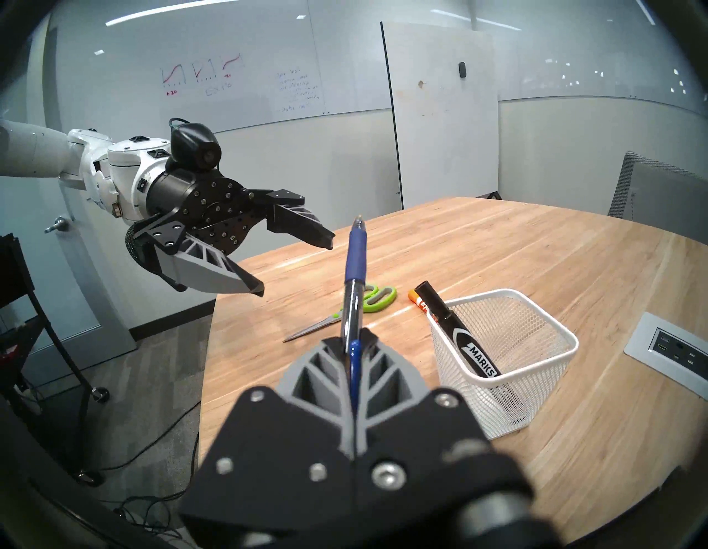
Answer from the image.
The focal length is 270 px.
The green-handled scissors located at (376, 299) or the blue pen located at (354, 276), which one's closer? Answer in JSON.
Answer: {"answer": "blue pen"}
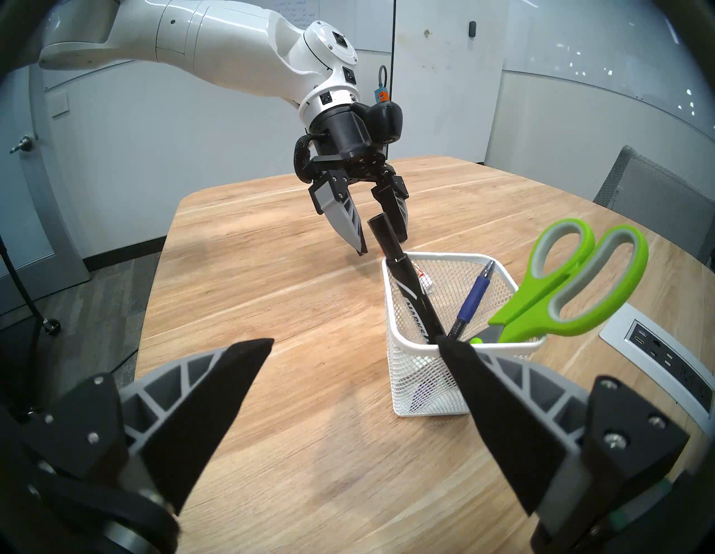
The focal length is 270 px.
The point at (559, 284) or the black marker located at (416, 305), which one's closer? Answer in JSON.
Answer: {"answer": "point at (559, 284)"}
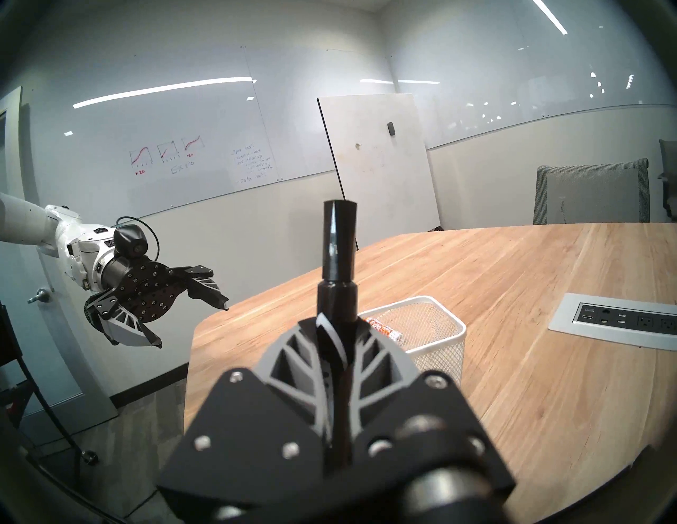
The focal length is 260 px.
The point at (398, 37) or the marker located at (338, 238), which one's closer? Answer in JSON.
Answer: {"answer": "marker located at (338, 238)"}
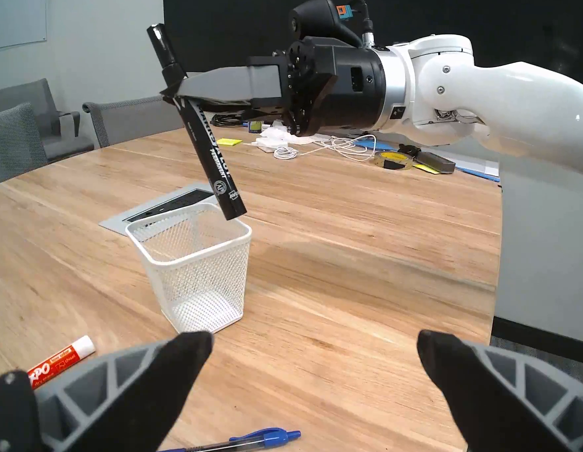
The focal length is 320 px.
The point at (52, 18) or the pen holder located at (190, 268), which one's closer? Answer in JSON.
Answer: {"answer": "pen holder located at (190, 268)"}
